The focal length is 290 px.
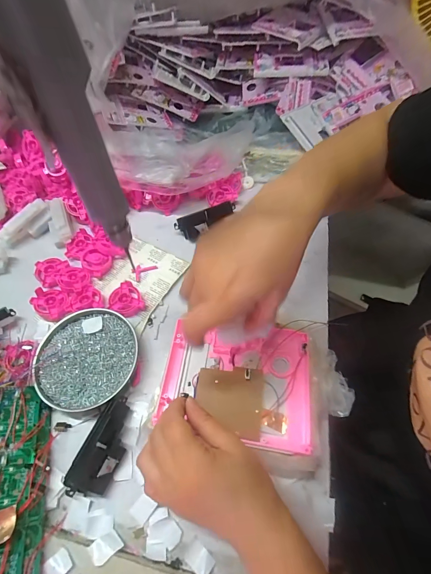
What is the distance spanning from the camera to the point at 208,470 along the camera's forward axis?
21.2 cm

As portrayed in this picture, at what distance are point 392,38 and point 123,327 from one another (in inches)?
26.93

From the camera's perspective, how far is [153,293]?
434mm

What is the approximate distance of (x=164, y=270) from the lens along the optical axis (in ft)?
1.496

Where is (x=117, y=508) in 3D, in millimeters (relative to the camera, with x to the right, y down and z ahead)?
(-108, 240, 291)

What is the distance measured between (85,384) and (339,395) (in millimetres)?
308

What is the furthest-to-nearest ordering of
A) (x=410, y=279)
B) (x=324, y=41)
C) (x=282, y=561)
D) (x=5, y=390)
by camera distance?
(x=410, y=279), (x=324, y=41), (x=5, y=390), (x=282, y=561)

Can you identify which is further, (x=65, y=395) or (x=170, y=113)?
(x=170, y=113)

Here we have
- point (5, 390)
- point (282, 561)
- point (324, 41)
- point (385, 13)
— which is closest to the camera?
point (282, 561)

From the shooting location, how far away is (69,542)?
265 millimetres

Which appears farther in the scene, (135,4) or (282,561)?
(135,4)

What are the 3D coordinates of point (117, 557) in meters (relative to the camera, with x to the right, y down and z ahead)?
(-0.097, 0.263, 0.260)

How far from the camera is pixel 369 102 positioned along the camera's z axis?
0.574 metres

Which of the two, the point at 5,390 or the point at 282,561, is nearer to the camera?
the point at 282,561

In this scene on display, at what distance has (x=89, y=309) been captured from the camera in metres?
0.396

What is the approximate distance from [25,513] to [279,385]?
0.294 meters

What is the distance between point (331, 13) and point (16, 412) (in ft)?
2.785

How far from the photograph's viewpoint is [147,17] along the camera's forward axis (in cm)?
57.4

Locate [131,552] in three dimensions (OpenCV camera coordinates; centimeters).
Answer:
(-8.7, 27.2, 27.4)

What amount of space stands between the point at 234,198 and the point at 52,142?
37.2cm

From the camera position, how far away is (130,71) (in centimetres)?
60.4

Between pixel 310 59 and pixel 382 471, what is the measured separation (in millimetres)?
704

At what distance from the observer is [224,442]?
24.5 cm
